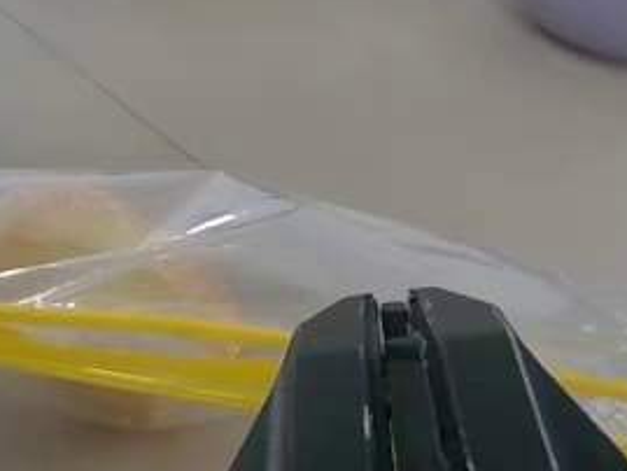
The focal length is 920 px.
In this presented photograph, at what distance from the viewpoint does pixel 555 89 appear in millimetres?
451

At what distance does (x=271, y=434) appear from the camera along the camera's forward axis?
71 mm

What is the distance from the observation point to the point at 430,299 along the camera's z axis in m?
0.088

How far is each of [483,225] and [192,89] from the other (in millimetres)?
125

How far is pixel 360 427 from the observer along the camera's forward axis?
0.070 meters

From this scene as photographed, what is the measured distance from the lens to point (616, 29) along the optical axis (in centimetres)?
46.9

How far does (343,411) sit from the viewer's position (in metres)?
0.072

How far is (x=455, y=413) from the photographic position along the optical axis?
6.9 cm

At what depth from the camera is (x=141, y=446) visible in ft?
0.671

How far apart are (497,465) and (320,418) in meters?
0.014

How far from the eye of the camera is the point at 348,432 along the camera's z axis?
0.227 ft

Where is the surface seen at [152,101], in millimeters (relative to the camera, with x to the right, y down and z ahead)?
(-61, -51, 349)

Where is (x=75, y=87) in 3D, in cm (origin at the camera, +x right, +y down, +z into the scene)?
(-9.0, -5.6, 34.7)

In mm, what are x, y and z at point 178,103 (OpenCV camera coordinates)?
(-52, -50, 352)
